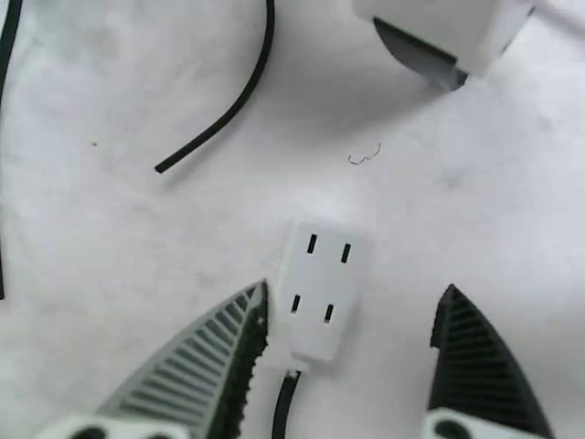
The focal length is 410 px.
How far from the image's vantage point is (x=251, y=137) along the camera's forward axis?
16.0 centimetres

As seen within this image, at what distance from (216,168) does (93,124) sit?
5.1 cm

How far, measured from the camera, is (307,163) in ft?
0.52

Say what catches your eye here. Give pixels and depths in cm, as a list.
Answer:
- outlet socket (315, 292): 16.4 cm

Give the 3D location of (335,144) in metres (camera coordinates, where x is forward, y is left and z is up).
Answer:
(0.158, -0.020, 0.027)

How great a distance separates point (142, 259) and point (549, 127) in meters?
0.16

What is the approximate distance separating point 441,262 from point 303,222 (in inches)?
2.16

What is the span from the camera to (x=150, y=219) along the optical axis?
0.17 meters

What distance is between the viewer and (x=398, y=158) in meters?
0.16

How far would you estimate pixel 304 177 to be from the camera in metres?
0.16

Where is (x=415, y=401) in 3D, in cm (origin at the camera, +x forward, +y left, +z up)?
(16.4, -5.2, -7.3)

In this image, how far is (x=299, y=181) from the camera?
16.1cm

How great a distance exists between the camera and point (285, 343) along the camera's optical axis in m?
0.17

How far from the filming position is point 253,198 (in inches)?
6.39

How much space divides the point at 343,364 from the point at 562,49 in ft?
0.47
